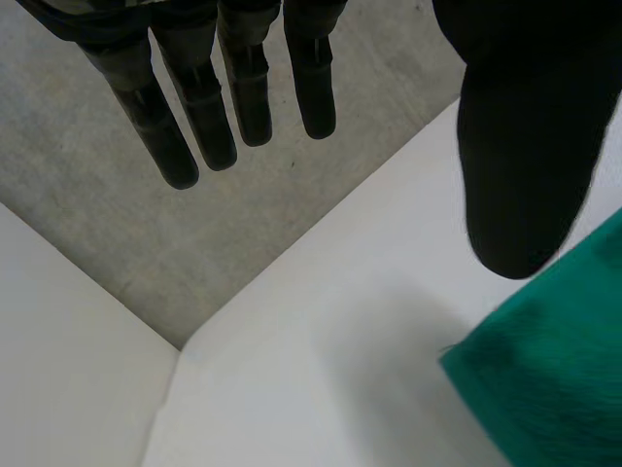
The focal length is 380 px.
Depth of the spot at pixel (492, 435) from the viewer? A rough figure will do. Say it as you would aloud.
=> Seven inches
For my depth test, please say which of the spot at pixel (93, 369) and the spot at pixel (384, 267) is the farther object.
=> The spot at pixel (93, 369)
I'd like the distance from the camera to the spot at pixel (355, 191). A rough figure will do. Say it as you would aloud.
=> Twenty-five inches
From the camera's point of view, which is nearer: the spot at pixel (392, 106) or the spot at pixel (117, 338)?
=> The spot at pixel (117, 338)
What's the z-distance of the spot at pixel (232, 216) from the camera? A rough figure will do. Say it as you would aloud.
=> Twenty-five inches
